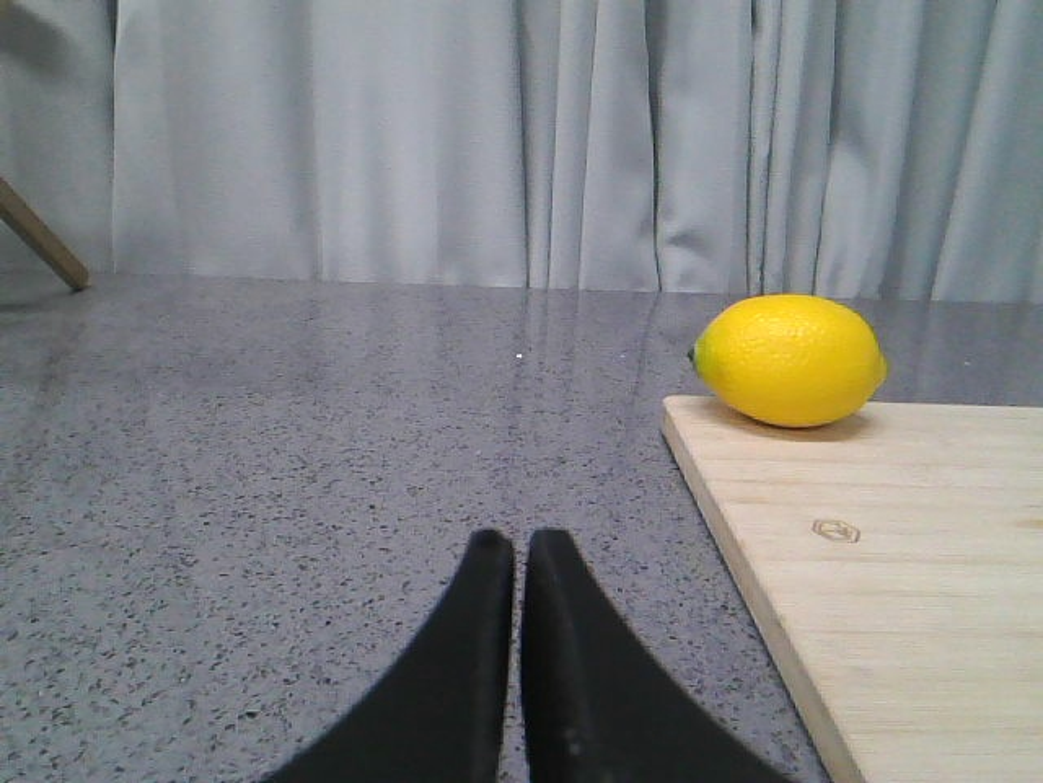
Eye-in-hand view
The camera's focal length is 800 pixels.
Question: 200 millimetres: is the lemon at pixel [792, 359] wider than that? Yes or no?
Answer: No.

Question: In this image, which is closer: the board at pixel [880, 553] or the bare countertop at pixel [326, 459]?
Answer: The board.

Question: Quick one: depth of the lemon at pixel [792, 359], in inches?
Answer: 14.5 inches.

